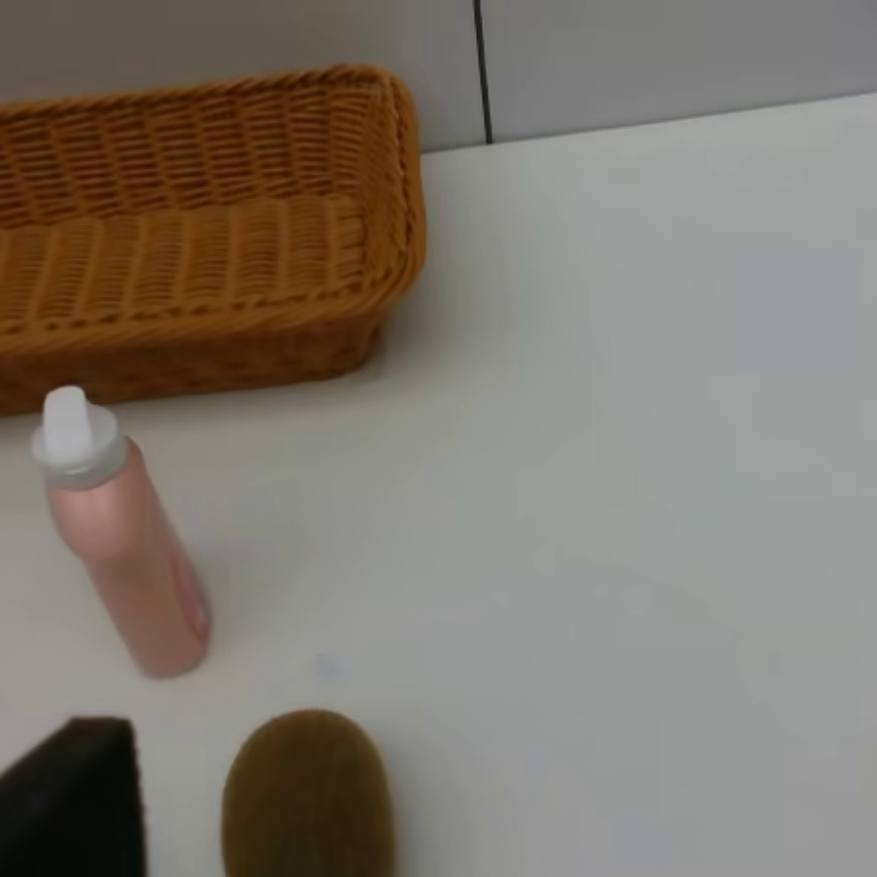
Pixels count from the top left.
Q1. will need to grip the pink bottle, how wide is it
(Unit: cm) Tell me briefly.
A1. Close to 3.2 centimeters.

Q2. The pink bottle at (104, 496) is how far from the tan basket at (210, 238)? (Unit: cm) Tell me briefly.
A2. Roughly 28.1 centimeters in a straight line.

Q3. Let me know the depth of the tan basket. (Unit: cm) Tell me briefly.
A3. The camera is 62.0 centimeters from the tan basket.

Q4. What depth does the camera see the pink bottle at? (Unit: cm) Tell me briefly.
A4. Roughly 37.3 centimeters.

